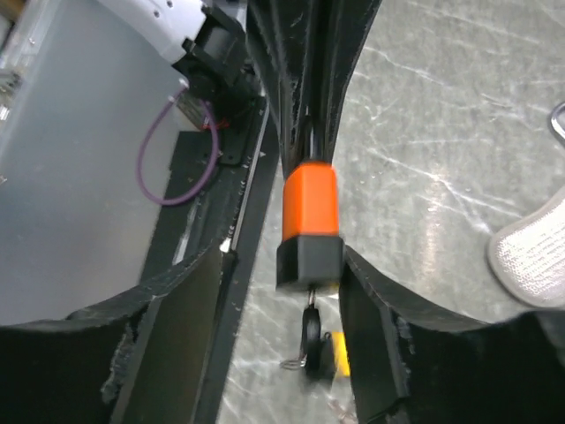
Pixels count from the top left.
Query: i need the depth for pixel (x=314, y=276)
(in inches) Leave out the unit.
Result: 4
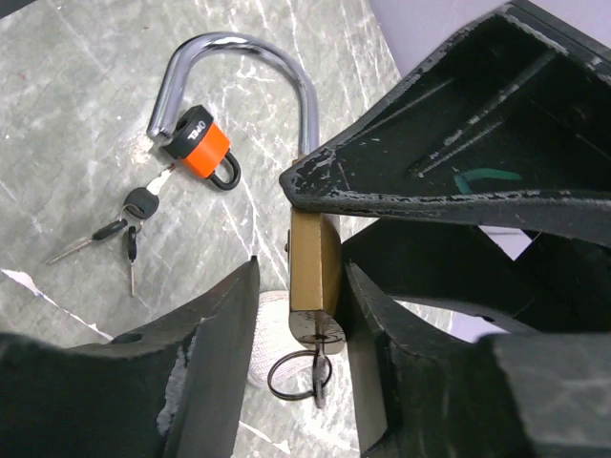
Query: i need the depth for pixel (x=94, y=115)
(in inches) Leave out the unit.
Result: 10
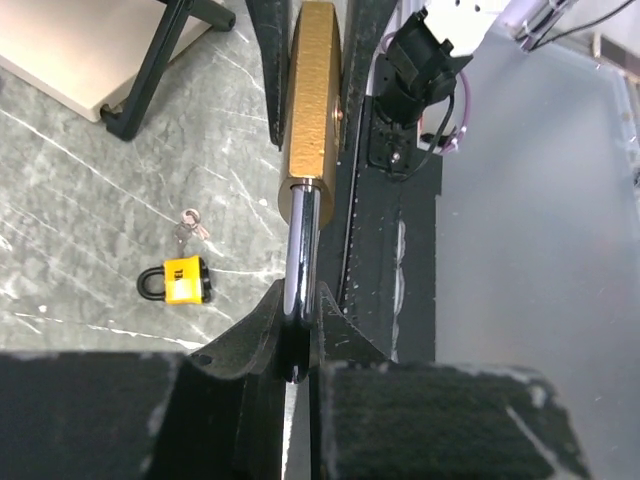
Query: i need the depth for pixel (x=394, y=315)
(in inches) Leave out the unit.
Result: 18
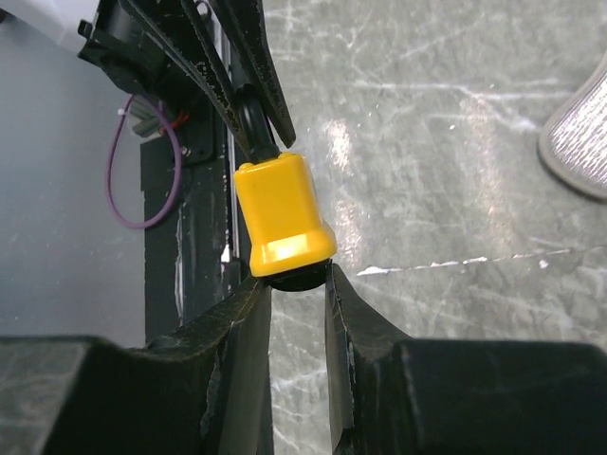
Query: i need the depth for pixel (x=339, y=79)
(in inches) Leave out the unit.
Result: 16
